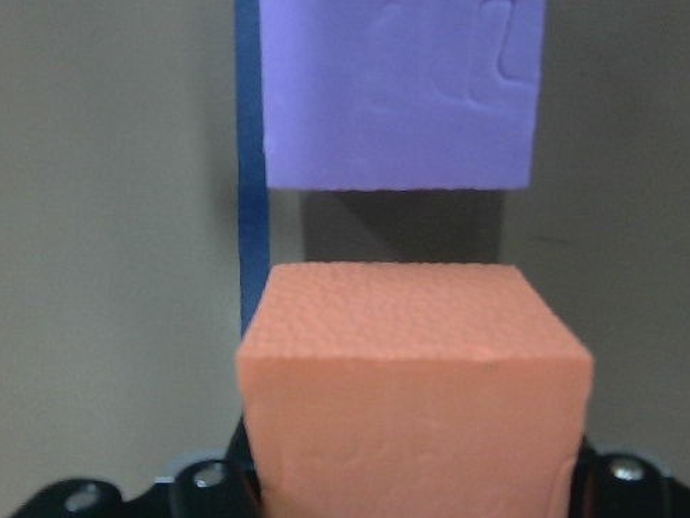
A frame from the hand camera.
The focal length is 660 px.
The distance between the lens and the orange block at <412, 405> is 10.9 centimetres.
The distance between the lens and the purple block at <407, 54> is 13.9 centimetres.
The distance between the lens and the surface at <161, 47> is 20.0 centimetres.
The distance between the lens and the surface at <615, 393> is 22.0 centimetres.
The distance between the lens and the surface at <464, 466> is 11.2 centimetres.
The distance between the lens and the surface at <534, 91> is 14.0 centimetres.
